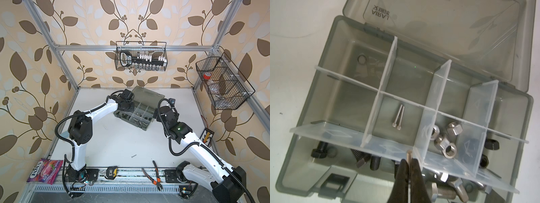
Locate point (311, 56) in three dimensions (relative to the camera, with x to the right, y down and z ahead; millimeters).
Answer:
(-142, -64, 179)

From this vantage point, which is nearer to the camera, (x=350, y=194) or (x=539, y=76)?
(x=350, y=194)

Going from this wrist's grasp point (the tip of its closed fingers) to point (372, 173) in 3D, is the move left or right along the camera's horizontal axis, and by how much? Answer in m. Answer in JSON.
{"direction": "left", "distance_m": 0.054}

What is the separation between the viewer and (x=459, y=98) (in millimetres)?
198

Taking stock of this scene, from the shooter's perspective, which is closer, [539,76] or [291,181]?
[291,181]

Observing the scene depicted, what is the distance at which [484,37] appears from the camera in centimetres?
20.4

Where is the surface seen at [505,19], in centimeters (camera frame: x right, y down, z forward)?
(19.6, -14.8, 21.0)

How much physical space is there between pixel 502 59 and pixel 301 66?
34.2 cm

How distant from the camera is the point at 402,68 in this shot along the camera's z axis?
0.610ft

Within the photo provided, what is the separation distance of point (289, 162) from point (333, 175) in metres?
0.053

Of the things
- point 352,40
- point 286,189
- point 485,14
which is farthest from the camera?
point 485,14

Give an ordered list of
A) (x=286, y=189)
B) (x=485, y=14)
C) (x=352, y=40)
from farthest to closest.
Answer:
(x=485, y=14)
(x=352, y=40)
(x=286, y=189)

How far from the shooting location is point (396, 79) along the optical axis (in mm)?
185

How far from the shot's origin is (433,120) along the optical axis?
13.5 centimetres

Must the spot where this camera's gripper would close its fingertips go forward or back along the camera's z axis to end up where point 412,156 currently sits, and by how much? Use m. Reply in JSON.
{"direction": "forward", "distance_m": 0.067}

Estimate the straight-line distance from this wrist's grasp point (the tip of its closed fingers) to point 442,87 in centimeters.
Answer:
9.1

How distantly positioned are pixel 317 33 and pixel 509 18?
0.345 m

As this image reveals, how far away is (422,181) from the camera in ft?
0.225

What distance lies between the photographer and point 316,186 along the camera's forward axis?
0.458 feet

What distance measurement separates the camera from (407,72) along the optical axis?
18.7cm

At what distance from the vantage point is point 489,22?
0.206 m

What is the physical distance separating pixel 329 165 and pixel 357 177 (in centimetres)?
4.4

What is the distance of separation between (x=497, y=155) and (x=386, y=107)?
0.205 m

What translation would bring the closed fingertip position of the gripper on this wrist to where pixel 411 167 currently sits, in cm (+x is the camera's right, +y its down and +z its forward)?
(0.1, -0.6, -1.3)

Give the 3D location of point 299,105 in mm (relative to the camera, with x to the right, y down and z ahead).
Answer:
(-156, 5, 176)

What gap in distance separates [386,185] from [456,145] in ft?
0.428

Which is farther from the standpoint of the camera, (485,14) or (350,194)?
(485,14)
